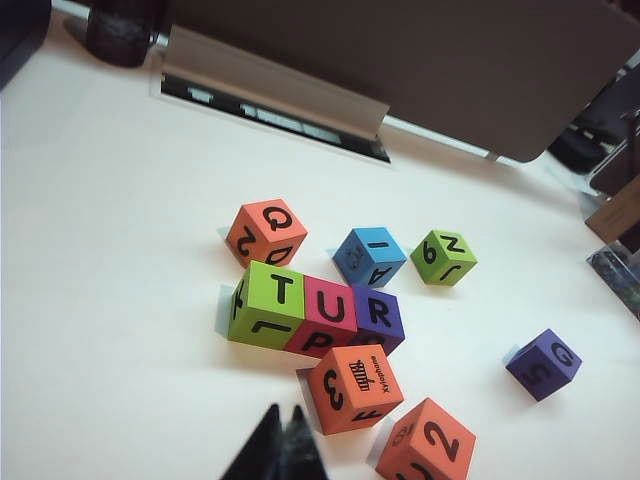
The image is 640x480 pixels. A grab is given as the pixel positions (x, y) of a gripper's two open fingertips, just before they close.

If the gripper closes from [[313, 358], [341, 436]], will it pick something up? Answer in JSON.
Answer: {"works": true}

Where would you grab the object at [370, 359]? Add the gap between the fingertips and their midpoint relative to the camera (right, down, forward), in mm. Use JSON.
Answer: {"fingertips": [[321, 354], [350, 438]], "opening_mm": 72, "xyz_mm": [5, 125, 373]}

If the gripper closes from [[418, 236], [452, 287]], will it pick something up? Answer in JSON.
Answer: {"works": true}

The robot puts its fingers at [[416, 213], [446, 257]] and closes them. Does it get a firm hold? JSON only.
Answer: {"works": false, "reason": "finger_hits_object"}

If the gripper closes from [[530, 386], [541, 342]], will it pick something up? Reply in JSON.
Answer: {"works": true}

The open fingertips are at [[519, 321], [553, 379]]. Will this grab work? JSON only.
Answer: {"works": false, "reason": "finger_hits_object"}

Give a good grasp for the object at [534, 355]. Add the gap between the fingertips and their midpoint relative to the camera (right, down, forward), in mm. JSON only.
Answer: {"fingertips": [[520, 337], [558, 399]], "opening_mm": 79, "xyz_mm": [241, 145, 525]}

